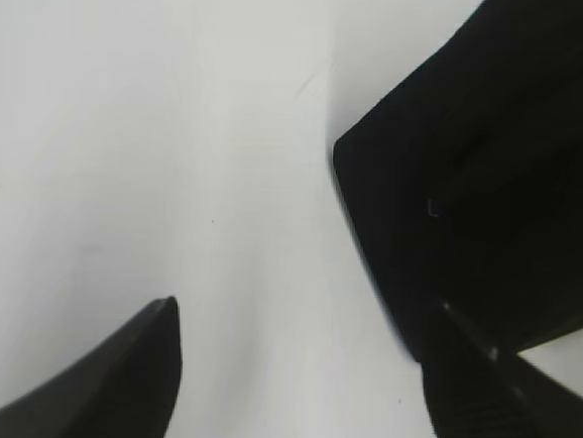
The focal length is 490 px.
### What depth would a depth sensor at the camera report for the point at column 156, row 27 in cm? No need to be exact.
37 cm

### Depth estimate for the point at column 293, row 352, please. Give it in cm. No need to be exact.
31 cm

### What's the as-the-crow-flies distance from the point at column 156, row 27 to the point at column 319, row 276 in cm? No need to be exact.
22 cm

